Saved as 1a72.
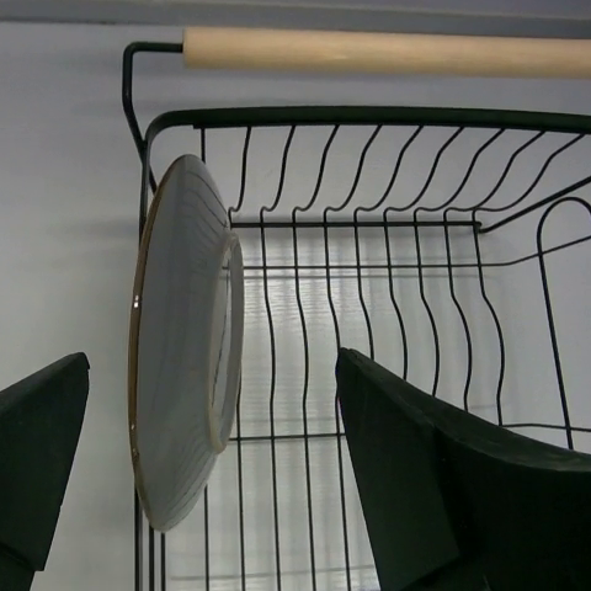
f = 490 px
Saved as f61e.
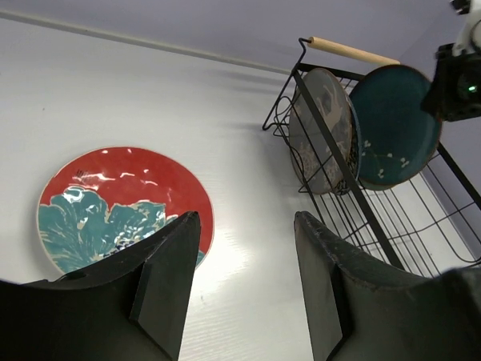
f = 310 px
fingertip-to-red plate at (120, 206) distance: 31.0 centimetres
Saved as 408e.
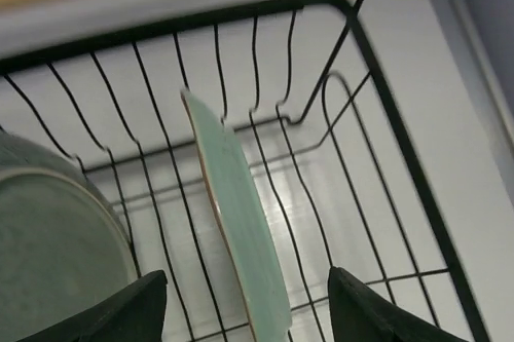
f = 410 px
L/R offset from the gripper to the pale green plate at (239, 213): left 0.6 centimetres
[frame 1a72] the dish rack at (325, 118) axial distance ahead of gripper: 17.1 centimetres
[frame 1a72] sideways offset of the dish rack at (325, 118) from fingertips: right 6.0 centimetres
